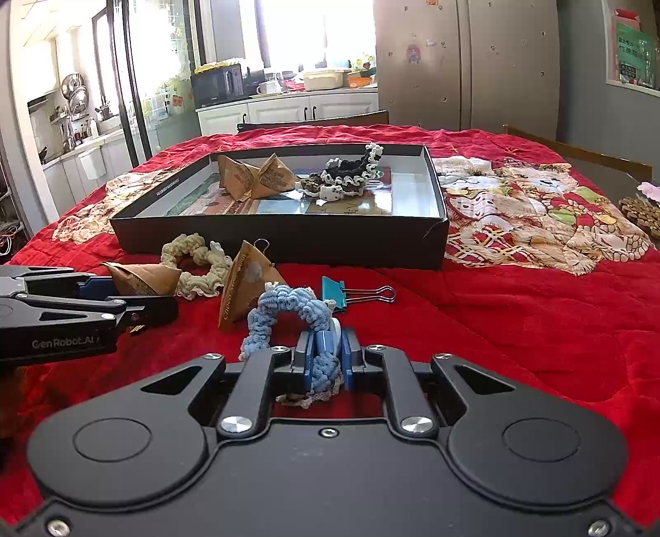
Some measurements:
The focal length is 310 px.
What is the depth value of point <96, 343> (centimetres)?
The depth is 11.7 centimetres.
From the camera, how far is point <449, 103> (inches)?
I'd estimate 48.1 inches.
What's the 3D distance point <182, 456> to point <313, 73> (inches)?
84.0 inches or so.
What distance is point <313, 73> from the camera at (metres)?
Maybe 1.761 metres.
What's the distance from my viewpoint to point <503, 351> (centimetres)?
That's 14.8 centimetres.
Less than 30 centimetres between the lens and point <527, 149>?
No
